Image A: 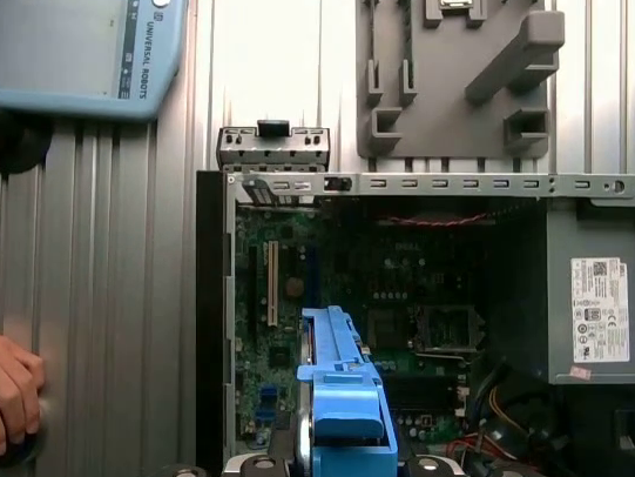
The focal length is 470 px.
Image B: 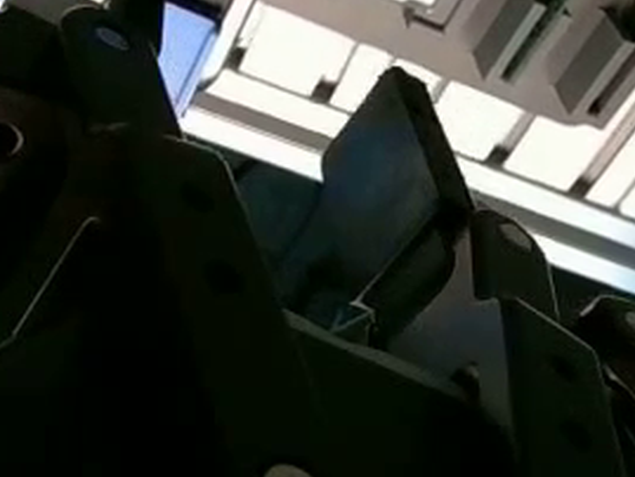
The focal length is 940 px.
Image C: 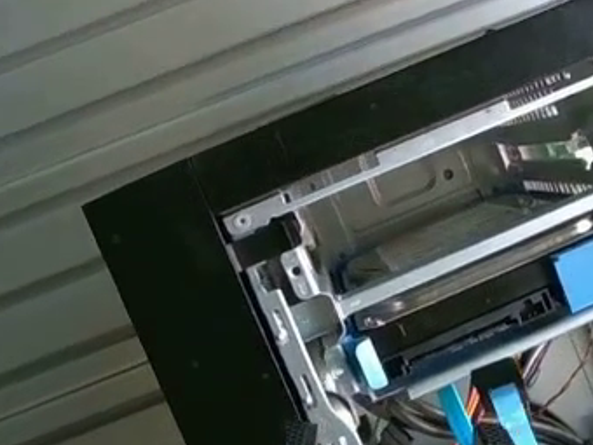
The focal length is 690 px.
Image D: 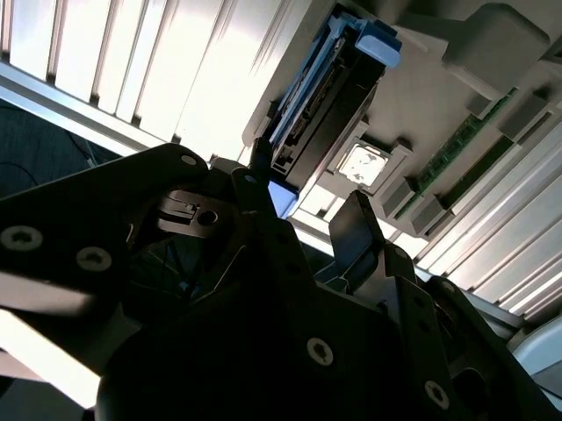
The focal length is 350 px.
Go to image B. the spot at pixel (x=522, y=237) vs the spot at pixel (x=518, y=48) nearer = The spot at pixel (x=522, y=237).
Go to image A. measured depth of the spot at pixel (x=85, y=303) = 19.1 inches.
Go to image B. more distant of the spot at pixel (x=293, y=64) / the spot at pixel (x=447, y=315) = The spot at pixel (x=293, y=64).
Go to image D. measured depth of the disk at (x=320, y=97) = 5.7 inches.
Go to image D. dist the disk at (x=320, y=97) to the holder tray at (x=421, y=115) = 7.0 inches.
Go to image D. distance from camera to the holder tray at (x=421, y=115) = 11.3 inches.
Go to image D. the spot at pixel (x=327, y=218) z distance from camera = 14.2 inches.
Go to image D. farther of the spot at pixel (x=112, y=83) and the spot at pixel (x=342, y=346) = The spot at pixel (x=112, y=83).
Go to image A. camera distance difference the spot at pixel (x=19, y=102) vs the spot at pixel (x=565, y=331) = 4.5 inches.
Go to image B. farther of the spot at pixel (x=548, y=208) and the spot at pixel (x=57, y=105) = The spot at pixel (x=548, y=208).
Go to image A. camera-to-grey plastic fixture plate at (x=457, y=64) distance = 20.2 inches.
